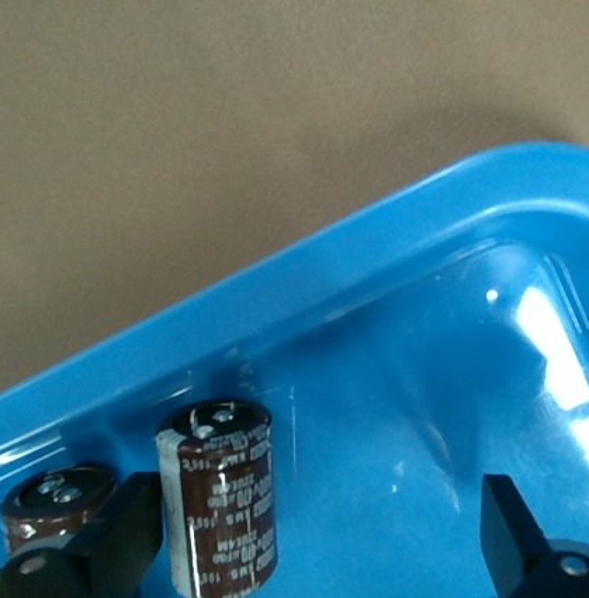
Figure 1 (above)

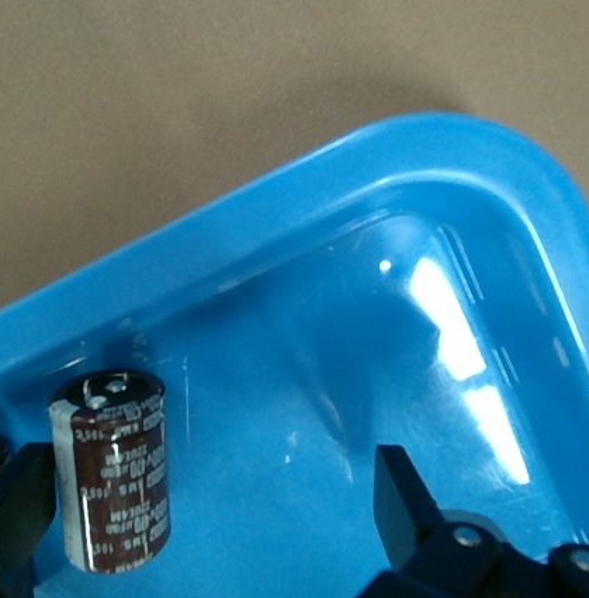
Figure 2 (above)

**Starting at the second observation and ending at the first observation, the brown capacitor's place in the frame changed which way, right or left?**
Right

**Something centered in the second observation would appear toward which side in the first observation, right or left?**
Right

